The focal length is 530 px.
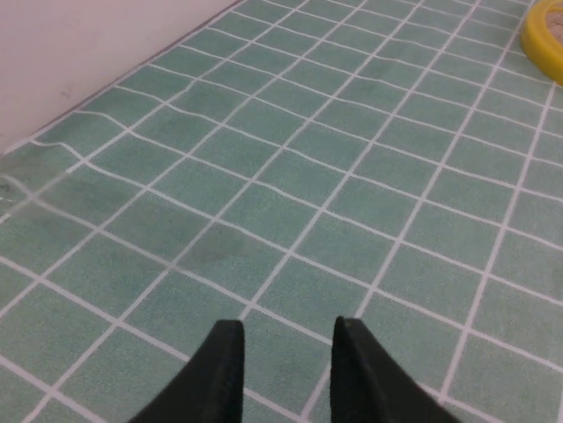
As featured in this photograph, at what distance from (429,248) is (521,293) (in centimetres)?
4.9

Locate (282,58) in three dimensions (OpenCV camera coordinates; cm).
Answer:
(0.1, -12.5, 43.5)

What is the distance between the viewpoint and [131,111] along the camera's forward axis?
362mm

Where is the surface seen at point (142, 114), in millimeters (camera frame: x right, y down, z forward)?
(-95, -66, 361)

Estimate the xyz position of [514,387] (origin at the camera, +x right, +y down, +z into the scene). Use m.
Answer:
(0.100, 0.075, 0.230)

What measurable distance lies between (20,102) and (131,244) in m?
0.161

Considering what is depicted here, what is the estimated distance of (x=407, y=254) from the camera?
0.283 meters

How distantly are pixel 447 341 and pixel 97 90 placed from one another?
1.046 feet

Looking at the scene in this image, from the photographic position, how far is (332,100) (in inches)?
15.47

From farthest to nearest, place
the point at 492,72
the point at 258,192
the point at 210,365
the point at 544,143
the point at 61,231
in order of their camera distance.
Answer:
the point at 492,72, the point at 544,143, the point at 258,192, the point at 61,231, the point at 210,365

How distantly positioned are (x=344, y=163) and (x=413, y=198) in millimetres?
49

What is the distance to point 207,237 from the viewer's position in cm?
28.0

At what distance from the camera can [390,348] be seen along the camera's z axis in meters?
0.239

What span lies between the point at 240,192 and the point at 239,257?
0.050m

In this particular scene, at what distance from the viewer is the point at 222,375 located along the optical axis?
8.7 cm

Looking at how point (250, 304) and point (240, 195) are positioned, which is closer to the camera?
point (250, 304)

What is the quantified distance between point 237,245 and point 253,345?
6.1cm

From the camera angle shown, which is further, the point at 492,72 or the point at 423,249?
the point at 492,72

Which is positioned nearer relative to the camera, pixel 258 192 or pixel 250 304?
pixel 250 304

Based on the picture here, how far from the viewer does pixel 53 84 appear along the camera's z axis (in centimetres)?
37.8

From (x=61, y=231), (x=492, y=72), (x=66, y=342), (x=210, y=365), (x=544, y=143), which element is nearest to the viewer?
(x=210, y=365)

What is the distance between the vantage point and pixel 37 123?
0.375m

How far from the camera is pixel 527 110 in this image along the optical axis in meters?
0.404
